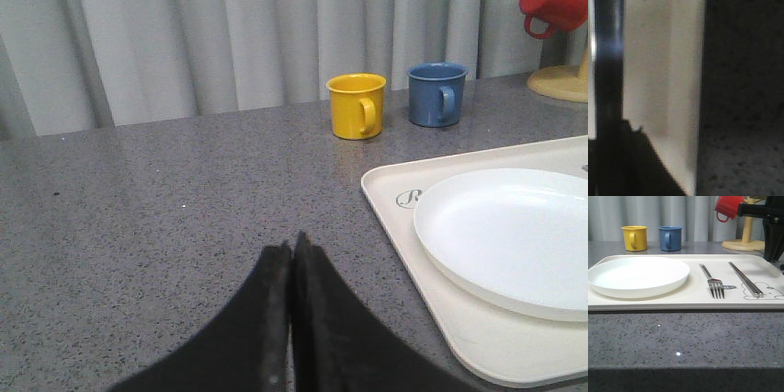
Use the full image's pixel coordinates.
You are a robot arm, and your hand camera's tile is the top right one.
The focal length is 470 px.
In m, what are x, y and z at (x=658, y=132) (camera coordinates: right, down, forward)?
(-0.009, 0.011, 0.160)

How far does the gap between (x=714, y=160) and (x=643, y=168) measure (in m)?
0.072

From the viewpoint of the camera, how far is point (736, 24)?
0.150 m

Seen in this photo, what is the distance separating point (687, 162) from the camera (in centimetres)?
16.3

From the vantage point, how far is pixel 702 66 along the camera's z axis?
0.154 m

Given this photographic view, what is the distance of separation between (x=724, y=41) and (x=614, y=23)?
6.5 cm

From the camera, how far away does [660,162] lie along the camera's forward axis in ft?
0.330

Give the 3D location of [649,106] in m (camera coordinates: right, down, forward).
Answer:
(-0.012, 0.003, 0.156)

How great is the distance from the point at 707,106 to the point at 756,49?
0.024 m

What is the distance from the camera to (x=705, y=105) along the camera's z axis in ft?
0.521

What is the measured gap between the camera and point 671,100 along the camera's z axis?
0.507 feet

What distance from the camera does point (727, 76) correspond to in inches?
6.13

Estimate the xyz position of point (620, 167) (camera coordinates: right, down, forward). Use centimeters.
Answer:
(-1.5, 1.5, 10.7)

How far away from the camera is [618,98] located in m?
0.102

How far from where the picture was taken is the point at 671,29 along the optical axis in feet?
0.484

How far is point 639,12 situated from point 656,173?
65mm
